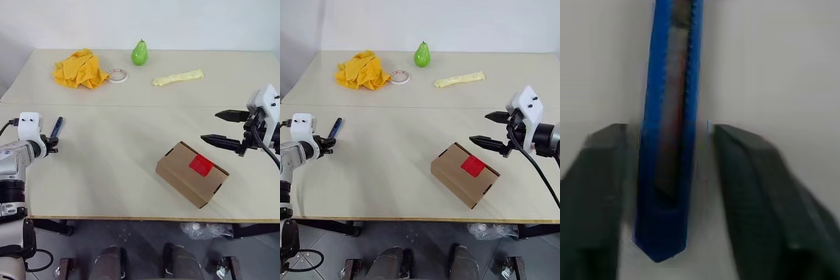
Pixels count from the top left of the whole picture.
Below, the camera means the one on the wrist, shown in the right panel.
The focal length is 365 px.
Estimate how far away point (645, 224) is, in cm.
9.8
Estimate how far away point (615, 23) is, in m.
0.107
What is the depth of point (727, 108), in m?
0.104
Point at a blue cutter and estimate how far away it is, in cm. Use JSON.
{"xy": [672, 60], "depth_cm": 10.5}
